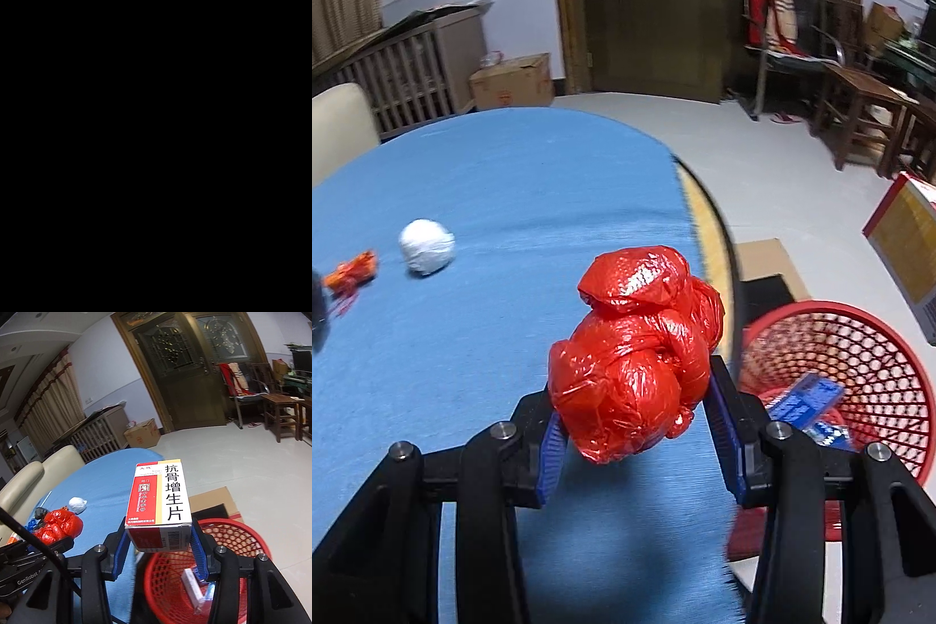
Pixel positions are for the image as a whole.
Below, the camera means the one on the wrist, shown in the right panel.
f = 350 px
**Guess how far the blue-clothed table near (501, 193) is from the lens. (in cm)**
About 41.7 cm from the camera.

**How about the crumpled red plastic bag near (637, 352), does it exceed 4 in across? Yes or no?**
No

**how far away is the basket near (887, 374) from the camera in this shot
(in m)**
Somewhere near 0.323 m.

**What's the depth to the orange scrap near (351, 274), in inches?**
It's 12.0 in away.

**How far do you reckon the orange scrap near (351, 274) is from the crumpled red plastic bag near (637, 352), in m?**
0.384 m or so.

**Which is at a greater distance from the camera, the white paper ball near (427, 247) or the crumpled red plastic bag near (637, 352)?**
It's the white paper ball.

